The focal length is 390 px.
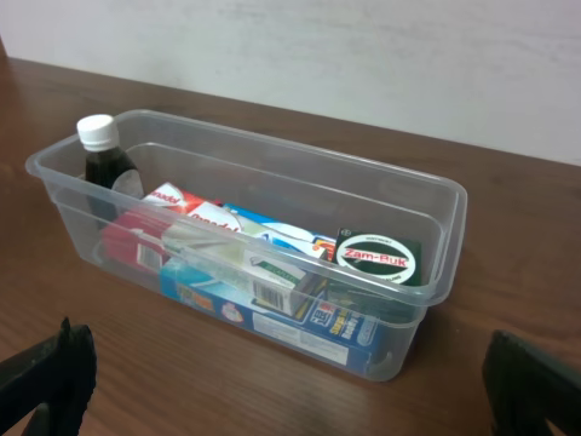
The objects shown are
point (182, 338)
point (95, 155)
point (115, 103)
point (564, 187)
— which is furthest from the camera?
point (115, 103)

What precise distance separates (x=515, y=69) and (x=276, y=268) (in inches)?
17.43

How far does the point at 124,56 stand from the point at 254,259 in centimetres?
67.2

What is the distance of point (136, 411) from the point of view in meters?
0.24

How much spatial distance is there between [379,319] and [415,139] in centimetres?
41.1

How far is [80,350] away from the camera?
0.09 m

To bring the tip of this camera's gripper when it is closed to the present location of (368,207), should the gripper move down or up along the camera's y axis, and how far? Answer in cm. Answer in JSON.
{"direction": "up", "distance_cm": 4.3}

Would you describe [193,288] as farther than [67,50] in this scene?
No

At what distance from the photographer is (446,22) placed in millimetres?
495

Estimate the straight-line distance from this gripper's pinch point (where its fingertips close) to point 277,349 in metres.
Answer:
0.20

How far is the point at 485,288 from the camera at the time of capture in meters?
0.34

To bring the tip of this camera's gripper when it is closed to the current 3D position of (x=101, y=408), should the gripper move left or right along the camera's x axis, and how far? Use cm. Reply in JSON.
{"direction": "left", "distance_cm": 11.9}

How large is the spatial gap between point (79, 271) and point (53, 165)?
3.72 inches

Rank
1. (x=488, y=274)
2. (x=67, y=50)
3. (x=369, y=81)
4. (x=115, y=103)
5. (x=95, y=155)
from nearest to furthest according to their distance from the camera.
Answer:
1. (x=95, y=155)
2. (x=488, y=274)
3. (x=369, y=81)
4. (x=115, y=103)
5. (x=67, y=50)

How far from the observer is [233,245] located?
0.25 m

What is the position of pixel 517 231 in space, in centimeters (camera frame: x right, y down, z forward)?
(23.4, 1.4, 40.3)

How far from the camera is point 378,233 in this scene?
34.3cm

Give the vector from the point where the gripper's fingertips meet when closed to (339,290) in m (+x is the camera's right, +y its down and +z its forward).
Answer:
(0.029, 0.007, 0.133)

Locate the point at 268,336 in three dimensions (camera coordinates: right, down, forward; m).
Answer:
(-0.016, 0.086, 0.286)

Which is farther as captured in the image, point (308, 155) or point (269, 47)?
point (269, 47)

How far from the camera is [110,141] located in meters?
0.33

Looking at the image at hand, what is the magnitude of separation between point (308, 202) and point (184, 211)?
0.11 m

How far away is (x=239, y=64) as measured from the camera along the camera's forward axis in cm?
65.2

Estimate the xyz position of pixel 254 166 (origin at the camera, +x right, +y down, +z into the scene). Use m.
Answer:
(-0.033, -0.048, 0.363)

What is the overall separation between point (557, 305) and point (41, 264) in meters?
0.45

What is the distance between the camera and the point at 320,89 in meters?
0.62

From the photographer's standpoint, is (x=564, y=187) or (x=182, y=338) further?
(x=564, y=187)
